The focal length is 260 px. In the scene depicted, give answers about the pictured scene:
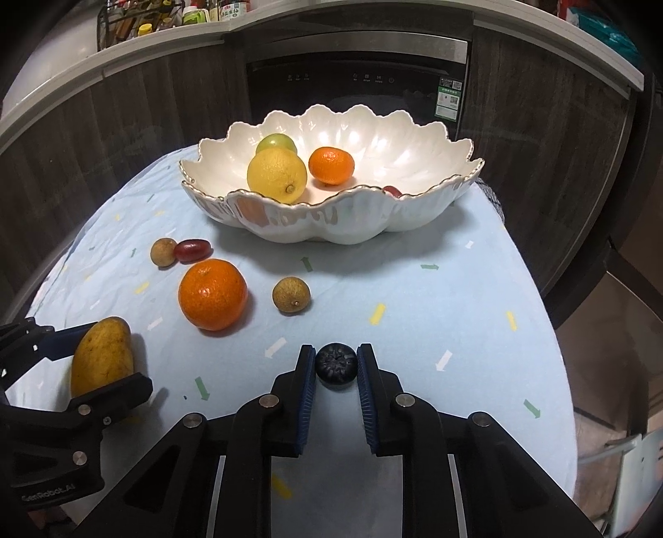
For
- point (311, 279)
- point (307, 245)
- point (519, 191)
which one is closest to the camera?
point (311, 279)

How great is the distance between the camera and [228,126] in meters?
0.623

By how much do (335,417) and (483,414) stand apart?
0.241 feet

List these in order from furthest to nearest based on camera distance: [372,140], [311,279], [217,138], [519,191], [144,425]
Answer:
[217,138] > [519,191] > [372,140] > [311,279] > [144,425]

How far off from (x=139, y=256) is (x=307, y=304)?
188mm

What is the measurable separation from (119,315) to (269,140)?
0.234 m

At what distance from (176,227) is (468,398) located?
0.291 meters

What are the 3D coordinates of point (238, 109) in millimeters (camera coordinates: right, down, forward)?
(-299, -536, 608)

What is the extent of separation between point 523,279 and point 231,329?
0.218 meters

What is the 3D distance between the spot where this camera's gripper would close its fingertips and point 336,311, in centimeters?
3.5

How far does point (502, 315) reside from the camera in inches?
5.84

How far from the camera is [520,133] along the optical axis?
1.007 ft

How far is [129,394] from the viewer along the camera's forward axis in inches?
3.52

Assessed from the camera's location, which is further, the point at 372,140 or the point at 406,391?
the point at 372,140

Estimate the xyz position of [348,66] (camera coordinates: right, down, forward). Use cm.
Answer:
(2.7, -46.4, 39.4)

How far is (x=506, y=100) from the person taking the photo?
0.922 feet

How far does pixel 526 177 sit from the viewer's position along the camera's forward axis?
354mm

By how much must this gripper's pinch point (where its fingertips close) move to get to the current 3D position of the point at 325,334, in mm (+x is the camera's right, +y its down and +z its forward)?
(-7, -8, 18)

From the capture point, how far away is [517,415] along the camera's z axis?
0.338 feet

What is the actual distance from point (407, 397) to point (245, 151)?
0.309 m

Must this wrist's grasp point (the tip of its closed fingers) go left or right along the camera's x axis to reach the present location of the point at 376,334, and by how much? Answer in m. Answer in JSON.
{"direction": "right", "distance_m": 0.023}

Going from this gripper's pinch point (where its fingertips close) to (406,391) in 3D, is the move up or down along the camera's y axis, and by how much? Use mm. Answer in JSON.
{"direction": "down", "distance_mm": 19}

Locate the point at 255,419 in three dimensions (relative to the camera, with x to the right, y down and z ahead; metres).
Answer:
(-0.024, 0.041, 0.067)

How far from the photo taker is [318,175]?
0.234 metres

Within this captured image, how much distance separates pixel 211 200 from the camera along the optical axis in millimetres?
148

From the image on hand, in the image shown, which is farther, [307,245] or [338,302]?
[307,245]

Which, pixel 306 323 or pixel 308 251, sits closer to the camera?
pixel 306 323
